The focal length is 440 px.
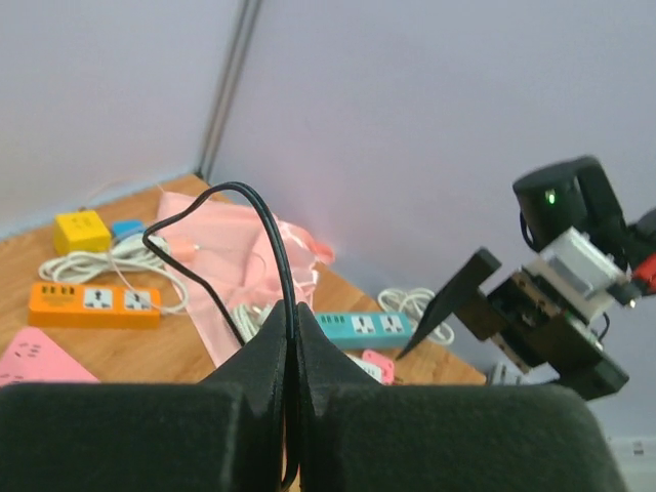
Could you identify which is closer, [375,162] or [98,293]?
[98,293]

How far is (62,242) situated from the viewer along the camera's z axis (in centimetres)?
59.1

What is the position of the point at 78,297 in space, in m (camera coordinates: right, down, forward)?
(-0.320, 0.066, 0.541)

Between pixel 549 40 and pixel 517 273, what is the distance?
1.448 feet

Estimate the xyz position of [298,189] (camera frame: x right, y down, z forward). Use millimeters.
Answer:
(-61, -115, 899)

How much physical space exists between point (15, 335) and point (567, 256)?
54.5cm

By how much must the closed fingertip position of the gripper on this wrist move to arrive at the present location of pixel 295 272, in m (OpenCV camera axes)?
(-0.044, 0.025, 0.613)

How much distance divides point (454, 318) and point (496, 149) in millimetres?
319

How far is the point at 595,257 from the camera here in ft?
0.97

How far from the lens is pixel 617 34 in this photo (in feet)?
1.98

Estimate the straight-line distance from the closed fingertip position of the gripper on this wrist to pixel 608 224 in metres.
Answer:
0.33

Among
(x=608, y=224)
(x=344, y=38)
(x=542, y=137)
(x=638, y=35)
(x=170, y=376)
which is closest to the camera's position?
(x=608, y=224)

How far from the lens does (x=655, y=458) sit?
45.5cm

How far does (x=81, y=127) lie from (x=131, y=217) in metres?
0.17

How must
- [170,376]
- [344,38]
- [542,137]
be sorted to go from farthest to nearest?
[344,38] → [542,137] → [170,376]

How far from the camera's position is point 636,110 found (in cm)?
62.6

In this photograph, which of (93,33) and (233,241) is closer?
(93,33)

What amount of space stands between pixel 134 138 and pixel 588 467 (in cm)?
82.3

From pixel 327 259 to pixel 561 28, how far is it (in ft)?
1.74

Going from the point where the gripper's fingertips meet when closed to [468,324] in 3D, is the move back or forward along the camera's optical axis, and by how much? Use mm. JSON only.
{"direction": "forward", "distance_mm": 268}

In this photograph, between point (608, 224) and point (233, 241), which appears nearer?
point (608, 224)

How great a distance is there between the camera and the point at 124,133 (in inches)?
28.22

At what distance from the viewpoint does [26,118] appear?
546 millimetres

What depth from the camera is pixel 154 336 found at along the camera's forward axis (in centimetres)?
58.2

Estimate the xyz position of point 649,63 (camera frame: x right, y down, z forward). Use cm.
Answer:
(41.3, -23.6, 60.2)

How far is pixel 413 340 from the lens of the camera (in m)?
0.39

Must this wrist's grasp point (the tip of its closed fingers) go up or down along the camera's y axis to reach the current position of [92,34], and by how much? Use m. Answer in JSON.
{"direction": "up", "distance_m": 0.301}
